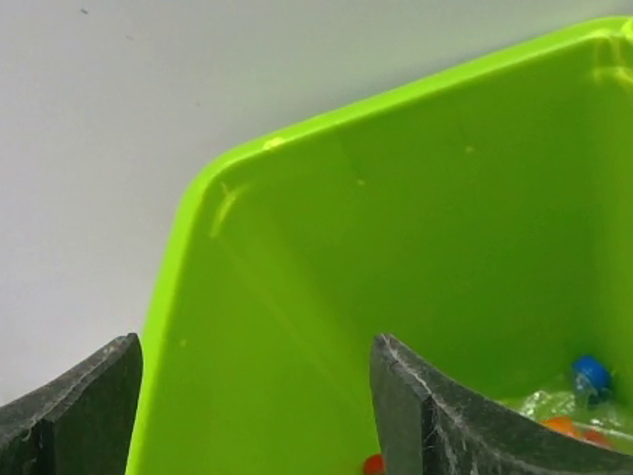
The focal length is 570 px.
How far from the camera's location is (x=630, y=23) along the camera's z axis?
1.034ft

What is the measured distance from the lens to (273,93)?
0.390 metres

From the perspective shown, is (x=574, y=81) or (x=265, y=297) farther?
(x=265, y=297)

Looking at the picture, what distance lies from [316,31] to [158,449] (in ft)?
0.844

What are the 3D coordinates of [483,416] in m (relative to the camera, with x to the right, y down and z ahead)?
(0.026, 0.028, 0.090)

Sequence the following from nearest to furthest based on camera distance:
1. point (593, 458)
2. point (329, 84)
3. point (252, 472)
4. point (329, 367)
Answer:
1. point (593, 458)
2. point (252, 472)
3. point (329, 84)
4. point (329, 367)

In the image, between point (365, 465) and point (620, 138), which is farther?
point (365, 465)

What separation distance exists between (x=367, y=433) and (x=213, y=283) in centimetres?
24.7

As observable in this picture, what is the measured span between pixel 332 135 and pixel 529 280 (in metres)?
0.195

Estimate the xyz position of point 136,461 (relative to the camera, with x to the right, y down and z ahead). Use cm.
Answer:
(-8.3, 10.4, 25.1)

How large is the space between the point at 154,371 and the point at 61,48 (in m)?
0.237

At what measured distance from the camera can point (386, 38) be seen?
35.4 cm

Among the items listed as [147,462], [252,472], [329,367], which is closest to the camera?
[147,462]

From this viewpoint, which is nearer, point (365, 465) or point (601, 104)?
point (601, 104)

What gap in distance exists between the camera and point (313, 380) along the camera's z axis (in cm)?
44.6

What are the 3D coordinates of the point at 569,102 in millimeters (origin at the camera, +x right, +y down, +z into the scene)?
(147, -79, 346)

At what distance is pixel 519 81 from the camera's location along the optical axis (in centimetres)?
34.1

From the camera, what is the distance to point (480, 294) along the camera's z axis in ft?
1.507

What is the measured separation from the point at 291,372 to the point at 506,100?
23.2 cm

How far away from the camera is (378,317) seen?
1.592ft

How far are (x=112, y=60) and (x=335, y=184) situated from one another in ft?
0.571

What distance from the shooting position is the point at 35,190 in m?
0.487

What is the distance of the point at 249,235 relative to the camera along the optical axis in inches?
16.01
